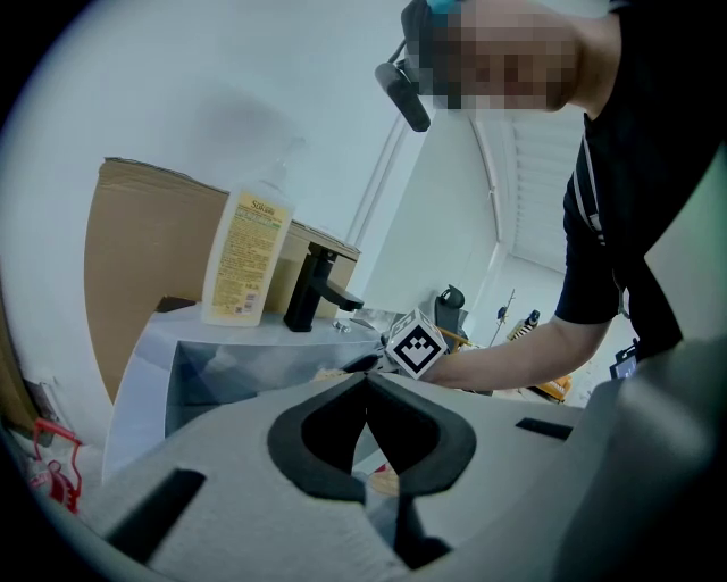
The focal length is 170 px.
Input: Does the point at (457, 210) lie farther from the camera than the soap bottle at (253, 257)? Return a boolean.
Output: True
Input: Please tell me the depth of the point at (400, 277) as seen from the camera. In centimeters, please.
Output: About 98.0 cm
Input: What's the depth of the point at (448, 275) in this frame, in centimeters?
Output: About 141.8 cm
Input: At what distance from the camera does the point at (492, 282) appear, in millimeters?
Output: About 3006 mm
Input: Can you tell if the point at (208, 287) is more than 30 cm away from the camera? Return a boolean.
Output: False
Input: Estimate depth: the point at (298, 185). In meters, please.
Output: About 0.332 m
